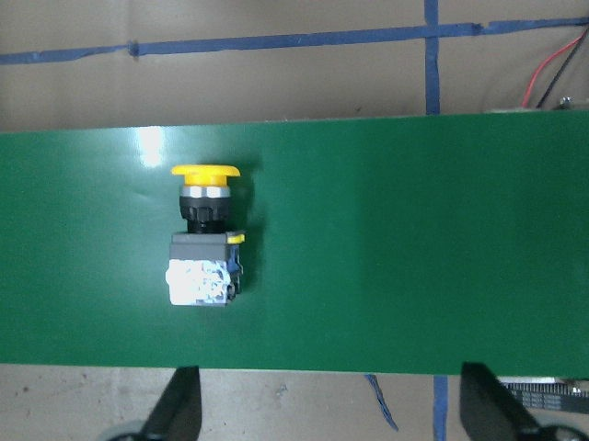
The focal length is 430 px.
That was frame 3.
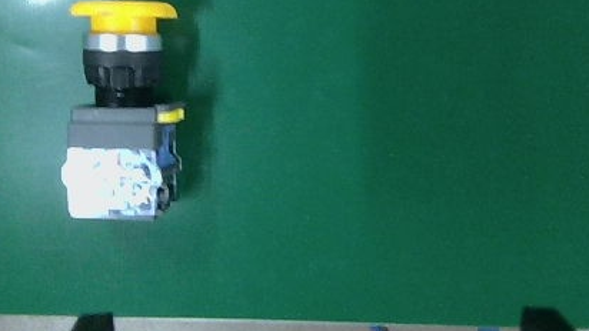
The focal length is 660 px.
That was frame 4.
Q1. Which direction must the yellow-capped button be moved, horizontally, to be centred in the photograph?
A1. Right

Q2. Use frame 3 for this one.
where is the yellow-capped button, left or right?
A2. Left

